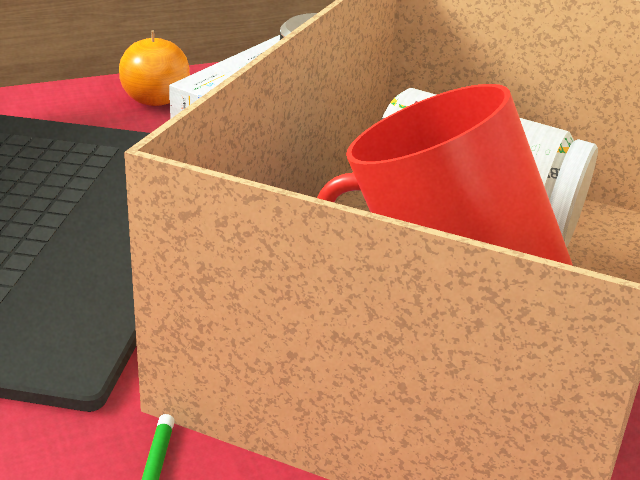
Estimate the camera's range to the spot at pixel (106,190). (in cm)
79.5 centimeters or so.

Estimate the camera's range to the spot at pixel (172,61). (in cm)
92.3 centimeters or so.

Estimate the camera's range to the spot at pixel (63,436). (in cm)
58.3 centimeters or so.

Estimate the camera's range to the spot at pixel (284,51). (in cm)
64.8 centimeters or so.

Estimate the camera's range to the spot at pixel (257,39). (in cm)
124.8 centimeters or so.

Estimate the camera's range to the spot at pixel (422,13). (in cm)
81.8 centimeters or so.

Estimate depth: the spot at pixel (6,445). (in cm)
Maybe 57.5 centimeters.

